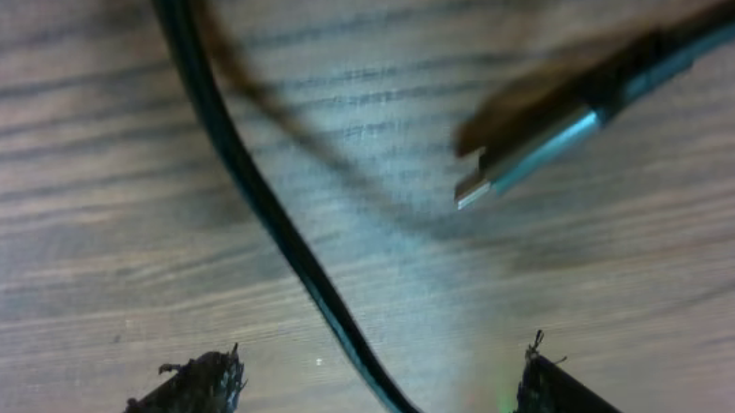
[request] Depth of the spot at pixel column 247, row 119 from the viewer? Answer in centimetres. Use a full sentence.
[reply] Measured from the camera, the spot at pixel column 247, row 119 is 8.3 centimeters away.
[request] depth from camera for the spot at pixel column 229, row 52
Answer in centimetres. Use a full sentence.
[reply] Looking through the camera, the spot at pixel column 229, row 52 is about 7.4 centimeters away.
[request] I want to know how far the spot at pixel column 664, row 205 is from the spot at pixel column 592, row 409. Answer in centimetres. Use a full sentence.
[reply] In the real scene, the spot at pixel column 664, row 205 and the spot at pixel column 592, row 409 are separated by 5.8 centimeters, point to point.
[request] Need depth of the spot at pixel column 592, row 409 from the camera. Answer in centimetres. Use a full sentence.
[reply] Looking through the camera, the spot at pixel column 592, row 409 is about 6.6 centimeters away.
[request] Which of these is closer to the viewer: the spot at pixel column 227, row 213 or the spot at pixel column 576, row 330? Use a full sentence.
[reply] Of the spot at pixel column 227, row 213 and the spot at pixel column 576, row 330, nearest the camera position is the spot at pixel column 227, row 213.
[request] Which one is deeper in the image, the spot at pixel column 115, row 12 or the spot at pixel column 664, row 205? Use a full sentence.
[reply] Of the spot at pixel column 664, row 205 and the spot at pixel column 115, row 12, the one with the larger depth is the spot at pixel column 664, row 205.
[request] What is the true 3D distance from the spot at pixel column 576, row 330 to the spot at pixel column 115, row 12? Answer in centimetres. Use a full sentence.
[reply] A straight line from the spot at pixel column 576, row 330 to the spot at pixel column 115, row 12 would be 15.1 centimeters long.
